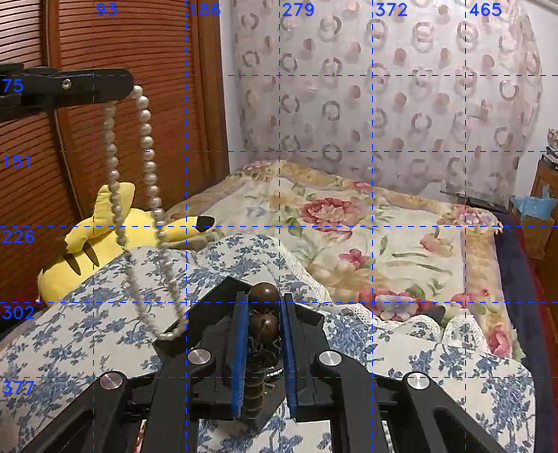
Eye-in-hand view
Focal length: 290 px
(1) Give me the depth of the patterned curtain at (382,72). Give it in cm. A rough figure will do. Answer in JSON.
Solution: {"value_cm": 165}
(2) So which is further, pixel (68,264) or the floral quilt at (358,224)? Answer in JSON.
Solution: {"value": "floral quilt at (358,224)"}
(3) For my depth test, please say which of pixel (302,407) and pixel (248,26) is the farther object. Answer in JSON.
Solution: {"value": "pixel (248,26)"}
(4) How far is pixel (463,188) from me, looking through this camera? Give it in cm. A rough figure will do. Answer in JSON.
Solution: {"value_cm": 173}
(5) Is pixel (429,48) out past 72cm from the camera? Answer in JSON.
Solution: {"value": true}
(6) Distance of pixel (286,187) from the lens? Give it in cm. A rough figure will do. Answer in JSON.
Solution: {"value_cm": 133}
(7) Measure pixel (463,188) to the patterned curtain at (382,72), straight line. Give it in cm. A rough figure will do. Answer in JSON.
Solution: {"value_cm": 98}
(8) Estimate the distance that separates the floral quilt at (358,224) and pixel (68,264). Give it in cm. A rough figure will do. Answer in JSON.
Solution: {"value_cm": 98}
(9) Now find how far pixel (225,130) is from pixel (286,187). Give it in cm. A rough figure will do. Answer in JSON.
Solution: {"value_cm": 122}
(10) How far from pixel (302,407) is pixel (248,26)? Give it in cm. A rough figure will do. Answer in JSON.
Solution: {"value_cm": 239}
